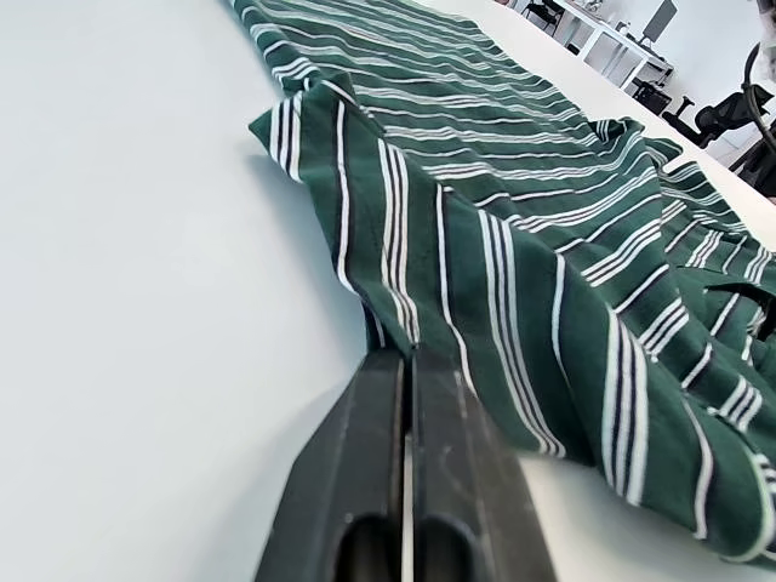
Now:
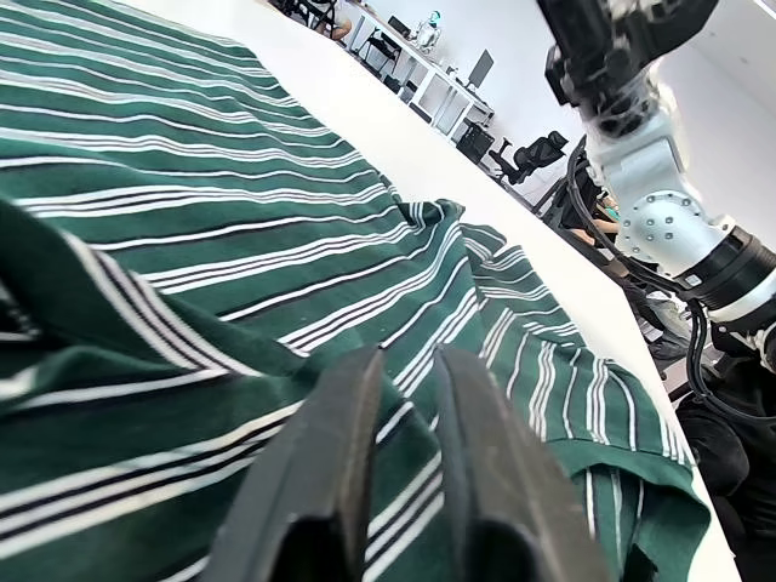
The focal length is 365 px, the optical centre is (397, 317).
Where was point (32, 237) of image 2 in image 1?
moved
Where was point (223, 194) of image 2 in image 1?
[480, 106]
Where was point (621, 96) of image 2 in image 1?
out of view
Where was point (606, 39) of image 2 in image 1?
out of view
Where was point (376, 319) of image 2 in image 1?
[577, 185]
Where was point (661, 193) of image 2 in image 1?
out of view
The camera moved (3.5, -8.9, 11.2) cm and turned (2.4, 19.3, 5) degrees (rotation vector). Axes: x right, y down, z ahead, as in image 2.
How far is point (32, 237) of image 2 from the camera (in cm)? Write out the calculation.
Same point in image 1: it moved, so can't triangulate
Estimated depth ≈ 7.9 cm
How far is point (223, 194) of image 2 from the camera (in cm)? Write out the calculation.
Same point in image 1: (480, 106)
Lens distortion: small
Without the rotation = (480, 106) rotated by (-2.4, -19.3, -5) degrees = (338, 127)
Parallax in x = 338 - 223 = 115 px
Pixels from centre = 338 - 397 = -59 px
Depth = (focal length × move right - pixels from centre × move ahead) / parallax = (365 × 3.5 - (-59) × 11.2) / 115 = (1277.5 - (-660.8)) / 115 = 1938.3 / 115 = 16.9 cm
